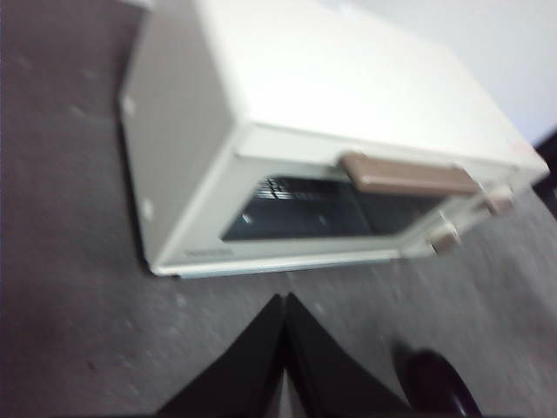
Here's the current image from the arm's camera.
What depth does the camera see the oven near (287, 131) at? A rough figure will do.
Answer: Somewhere near 0.22 meters.
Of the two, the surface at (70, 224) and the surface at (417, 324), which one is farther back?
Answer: The farther one is the surface at (417, 324).
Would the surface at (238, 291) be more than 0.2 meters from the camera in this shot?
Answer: Yes
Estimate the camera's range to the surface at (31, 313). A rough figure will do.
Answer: 0.29 meters from the camera.
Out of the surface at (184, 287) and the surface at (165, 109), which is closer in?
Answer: The surface at (165, 109) is closer.
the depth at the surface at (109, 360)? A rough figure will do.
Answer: 0.29 meters, roughly.
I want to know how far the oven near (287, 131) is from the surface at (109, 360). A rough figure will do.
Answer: Close to 0.22 meters.
